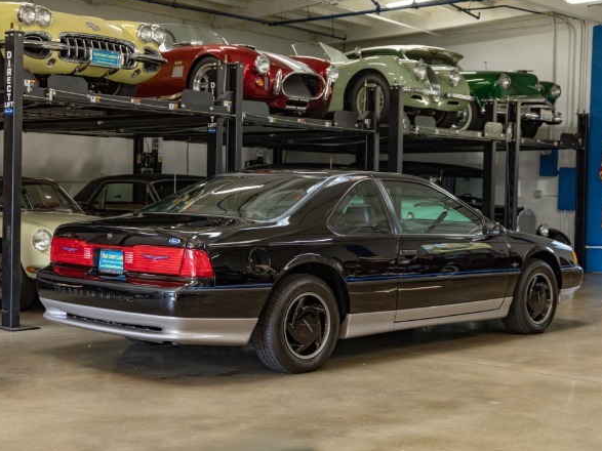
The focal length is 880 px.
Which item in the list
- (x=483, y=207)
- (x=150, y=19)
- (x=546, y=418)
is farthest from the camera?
(x=150, y=19)

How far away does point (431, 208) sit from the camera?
251 inches

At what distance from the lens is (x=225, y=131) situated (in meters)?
9.59

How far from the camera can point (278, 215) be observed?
18.1 ft

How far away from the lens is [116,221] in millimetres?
5575

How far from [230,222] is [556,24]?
1209 centimetres

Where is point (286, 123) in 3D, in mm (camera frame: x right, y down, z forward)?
(-155, -1104, 9501)

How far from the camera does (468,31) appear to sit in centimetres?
1713

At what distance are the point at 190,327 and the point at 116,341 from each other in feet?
5.75

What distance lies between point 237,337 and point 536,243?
121 inches

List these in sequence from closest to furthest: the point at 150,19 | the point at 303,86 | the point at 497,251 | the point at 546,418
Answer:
the point at 546,418
the point at 497,251
the point at 303,86
the point at 150,19

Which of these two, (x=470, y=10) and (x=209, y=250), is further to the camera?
(x=470, y=10)

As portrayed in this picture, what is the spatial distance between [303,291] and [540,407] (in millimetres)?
1526

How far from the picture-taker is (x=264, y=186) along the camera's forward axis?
595cm

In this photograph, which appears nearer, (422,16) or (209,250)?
(209,250)

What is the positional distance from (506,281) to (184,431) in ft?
11.3

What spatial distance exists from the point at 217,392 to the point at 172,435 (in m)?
0.94

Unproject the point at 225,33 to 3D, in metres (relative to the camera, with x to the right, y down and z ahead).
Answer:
(-1.47, -3.71, 16.96)

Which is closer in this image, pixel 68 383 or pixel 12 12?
pixel 68 383

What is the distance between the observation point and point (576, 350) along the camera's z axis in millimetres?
6548

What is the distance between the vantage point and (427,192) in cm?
647

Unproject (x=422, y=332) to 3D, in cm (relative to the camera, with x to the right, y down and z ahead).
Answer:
(100, 89, 725)

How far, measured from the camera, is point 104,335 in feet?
22.1
